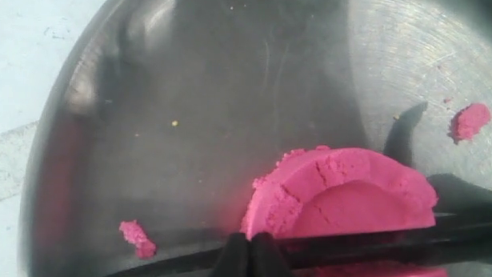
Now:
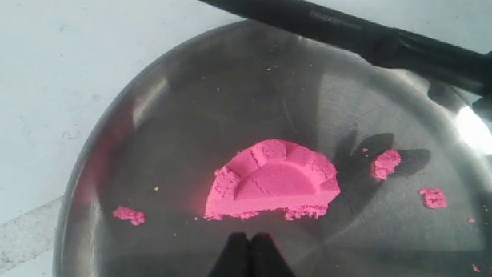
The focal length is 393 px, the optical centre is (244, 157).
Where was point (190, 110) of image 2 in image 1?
[228, 19]
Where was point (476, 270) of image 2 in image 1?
out of view
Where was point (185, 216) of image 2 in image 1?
[212, 165]
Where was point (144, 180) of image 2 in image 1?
[159, 110]
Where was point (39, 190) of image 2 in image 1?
[6, 107]
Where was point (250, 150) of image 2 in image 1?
moved
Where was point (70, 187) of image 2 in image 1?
[52, 107]
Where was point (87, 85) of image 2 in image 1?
out of view
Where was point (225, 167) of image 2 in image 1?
moved
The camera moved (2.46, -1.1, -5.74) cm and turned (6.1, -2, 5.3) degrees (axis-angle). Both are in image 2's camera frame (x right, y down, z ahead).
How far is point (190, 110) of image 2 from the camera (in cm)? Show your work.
Same point in image 1: (228, 19)
Lens distortion: small
Without the rotation = (228, 19) rotated by (-6.1, 2, -5.3) degrees = (232, 66)
Shift in y = 66 - 110 = -44 px
Pixels from centre = 66 - 157 = -91 px
Depth = (focal length * move down - pixels from centre * move ahead) / shift = (393 * (-1.1) - (-91) * (-5.74)) / (-44) = (-432.3 - 522.34) / (-44) = -954.64 / (-44) = 21.7 cm
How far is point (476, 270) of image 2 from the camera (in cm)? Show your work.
Same point in image 1: out of view, so can't triangulate
Depth by eye ≈ 23.3 cm
